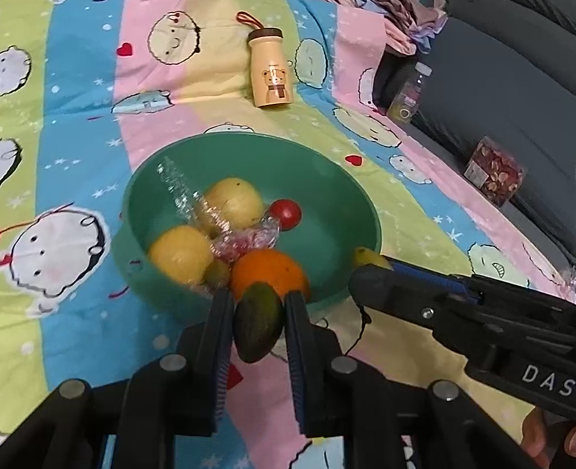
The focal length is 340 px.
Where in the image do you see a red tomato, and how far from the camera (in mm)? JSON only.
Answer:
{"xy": [287, 214], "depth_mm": 337}

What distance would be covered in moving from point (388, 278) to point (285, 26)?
600mm

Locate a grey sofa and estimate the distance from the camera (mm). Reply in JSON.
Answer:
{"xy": [533, 89], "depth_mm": 599}

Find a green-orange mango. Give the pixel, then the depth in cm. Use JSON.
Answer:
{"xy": [257, 328], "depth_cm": 11.1}

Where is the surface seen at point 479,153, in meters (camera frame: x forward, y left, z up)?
(0.607, -0.407, 0.164)

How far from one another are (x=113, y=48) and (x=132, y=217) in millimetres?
357

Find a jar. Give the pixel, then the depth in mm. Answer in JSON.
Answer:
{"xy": [408, 94], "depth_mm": 714}

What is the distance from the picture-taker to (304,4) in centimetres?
59.1

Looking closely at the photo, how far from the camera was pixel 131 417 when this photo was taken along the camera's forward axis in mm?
57

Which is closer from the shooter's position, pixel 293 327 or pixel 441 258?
pixel 293 327

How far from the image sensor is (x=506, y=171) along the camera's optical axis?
570mm

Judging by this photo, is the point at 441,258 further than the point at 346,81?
No

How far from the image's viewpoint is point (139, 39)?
0.419m

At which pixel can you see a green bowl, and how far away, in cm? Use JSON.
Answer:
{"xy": [338, 187], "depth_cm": 31.6}

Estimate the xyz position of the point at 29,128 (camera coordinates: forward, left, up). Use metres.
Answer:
(0.366, 0.382, 0.153)

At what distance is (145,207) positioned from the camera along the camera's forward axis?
0.825 ft

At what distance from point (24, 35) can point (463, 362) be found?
0.698 metres

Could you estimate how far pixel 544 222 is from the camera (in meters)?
0.590

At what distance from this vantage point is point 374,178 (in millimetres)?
476

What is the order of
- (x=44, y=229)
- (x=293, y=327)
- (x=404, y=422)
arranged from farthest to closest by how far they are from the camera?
(x=44, y=229)
(x=293, y=327)
(x=404, y=422)

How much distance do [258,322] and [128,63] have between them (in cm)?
48.8

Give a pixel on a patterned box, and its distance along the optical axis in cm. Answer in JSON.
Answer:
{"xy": [495, 176], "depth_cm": 59.2}

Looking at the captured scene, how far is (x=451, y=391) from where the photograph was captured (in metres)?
0.069
